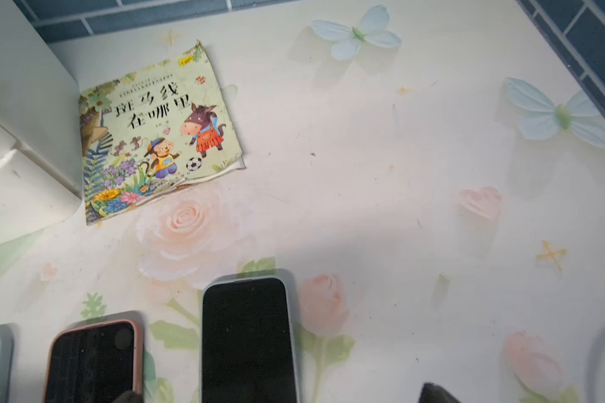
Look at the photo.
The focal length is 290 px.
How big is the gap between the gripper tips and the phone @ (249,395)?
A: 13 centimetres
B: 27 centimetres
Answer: A
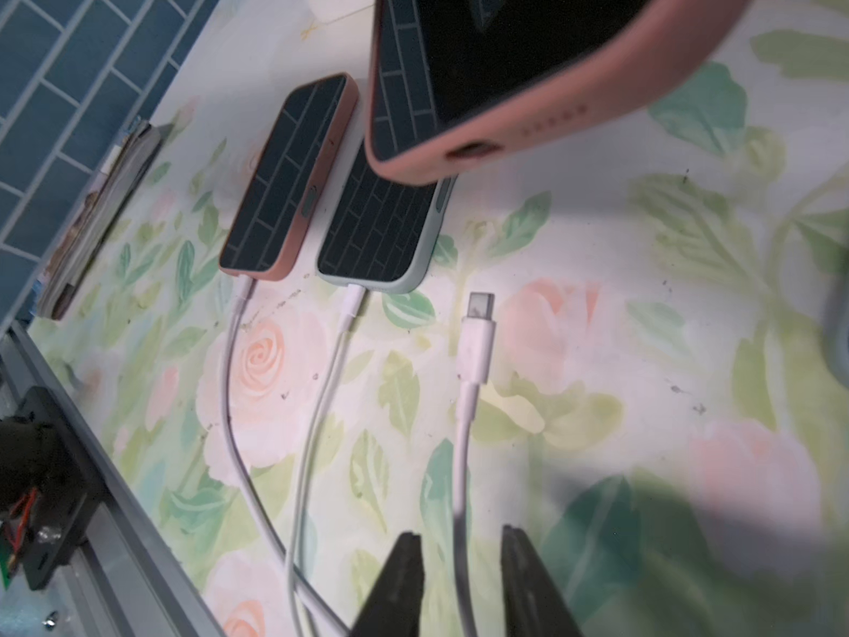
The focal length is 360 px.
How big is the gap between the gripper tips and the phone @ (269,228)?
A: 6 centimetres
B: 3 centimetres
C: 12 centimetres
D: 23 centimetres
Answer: D
